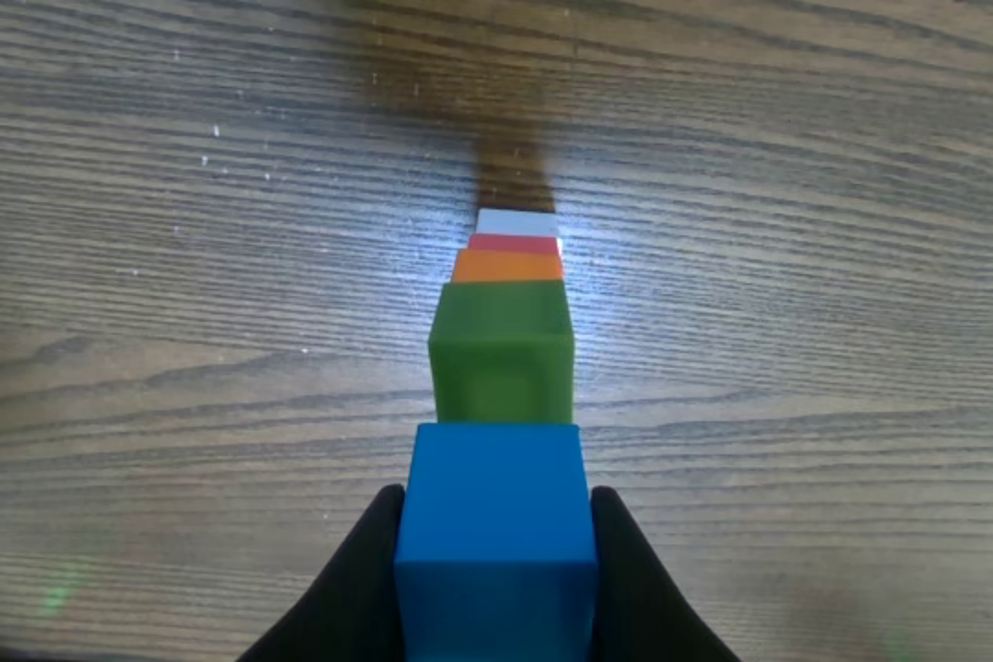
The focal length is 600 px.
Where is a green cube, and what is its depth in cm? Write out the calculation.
Position in the image: (499, 359)
Edges: (431, 351), (572, 351)
Span in pixels = 572 − 431 = 141 px
Actual span ≈ 2.6 cm
Distance from the camera = focal length × actual span ÷ span in pixels = 600 × 2.6 ÷ 141 = 11.1 cm
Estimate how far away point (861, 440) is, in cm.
23.9
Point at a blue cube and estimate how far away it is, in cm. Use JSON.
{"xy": [497, 525], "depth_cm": 8.1}
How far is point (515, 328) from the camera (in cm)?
11.1
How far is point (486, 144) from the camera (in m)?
0.190
